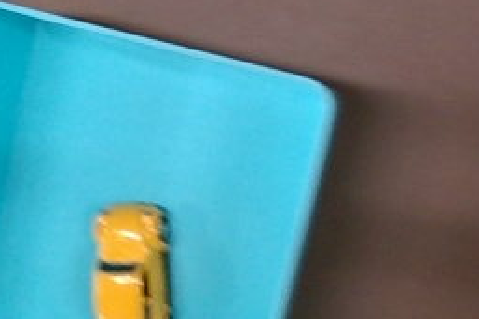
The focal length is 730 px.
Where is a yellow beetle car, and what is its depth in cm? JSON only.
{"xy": [133, 310], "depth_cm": 47.8}
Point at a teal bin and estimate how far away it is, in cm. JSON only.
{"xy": [51, 118], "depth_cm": 51.0}
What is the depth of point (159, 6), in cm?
49.3
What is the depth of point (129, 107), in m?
0.500
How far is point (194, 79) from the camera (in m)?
0.490
